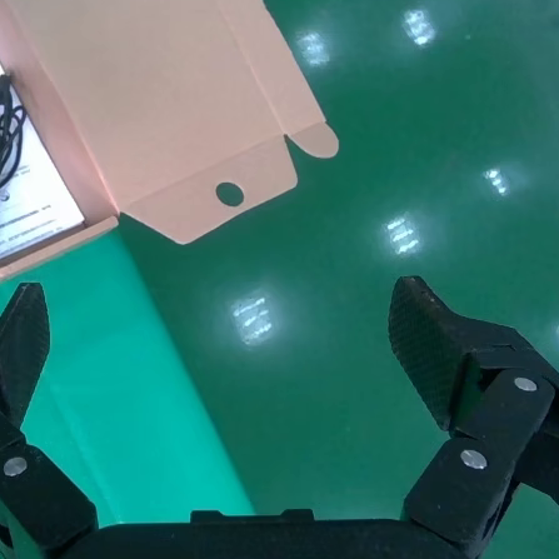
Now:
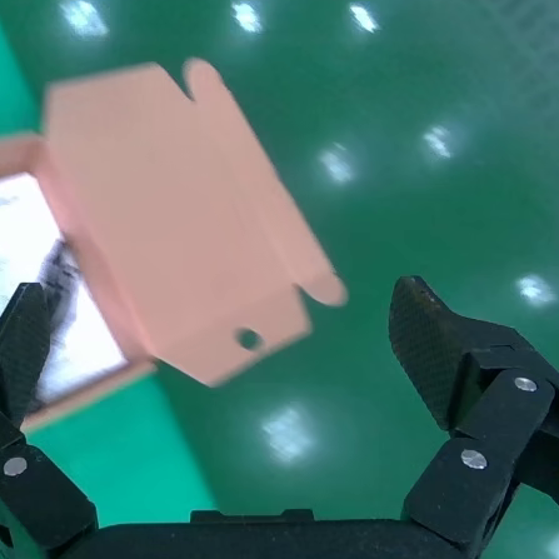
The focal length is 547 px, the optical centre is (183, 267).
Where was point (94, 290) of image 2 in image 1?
[45, 131]
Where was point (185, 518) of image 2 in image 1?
[156, 389]
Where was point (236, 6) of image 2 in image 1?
out of view
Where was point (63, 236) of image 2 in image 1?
[6, 70]
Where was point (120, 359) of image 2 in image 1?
[77, 211]
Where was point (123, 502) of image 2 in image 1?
[86, 373]
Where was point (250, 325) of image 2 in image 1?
[233, 180]
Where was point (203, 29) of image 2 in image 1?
out of view
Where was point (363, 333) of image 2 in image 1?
[352, 198]
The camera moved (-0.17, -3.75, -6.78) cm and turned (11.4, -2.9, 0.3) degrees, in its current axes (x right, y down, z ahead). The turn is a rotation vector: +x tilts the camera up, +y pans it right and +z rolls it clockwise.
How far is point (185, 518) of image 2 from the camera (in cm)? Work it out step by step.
In image 1: (156, 389)
Lens distortion: small
With the camera's turn undone = (156, 389) rotated by (-11.4, 2.9, -0.3) degrees = (184, 510)
Parallax in y = 510 - 518 = -8 px, too small to triangulate
Depth by eye ≈ 47.6 cm
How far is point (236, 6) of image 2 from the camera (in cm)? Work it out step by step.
In image 1: out of view, so can't triangulate
Depth by eye ≈ 77.1 cm
